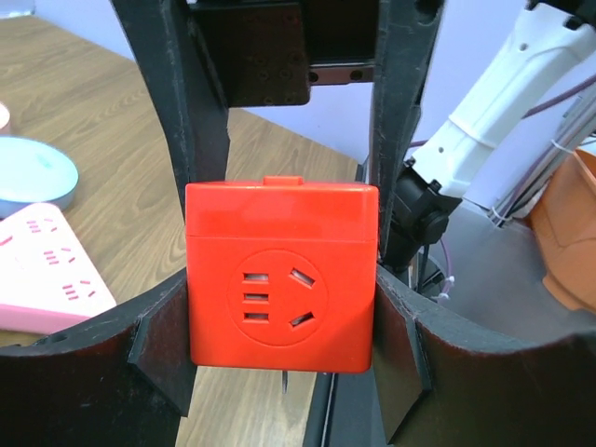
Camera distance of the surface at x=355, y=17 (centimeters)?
about 14.4 centimeters
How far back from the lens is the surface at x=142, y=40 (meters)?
about 0.117 meters
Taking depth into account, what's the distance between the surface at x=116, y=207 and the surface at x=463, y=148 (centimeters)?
about 39.9 centimeters
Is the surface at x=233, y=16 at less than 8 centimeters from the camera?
no
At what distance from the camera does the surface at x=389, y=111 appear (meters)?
about 0.116 meters
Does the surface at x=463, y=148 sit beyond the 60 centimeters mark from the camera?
no
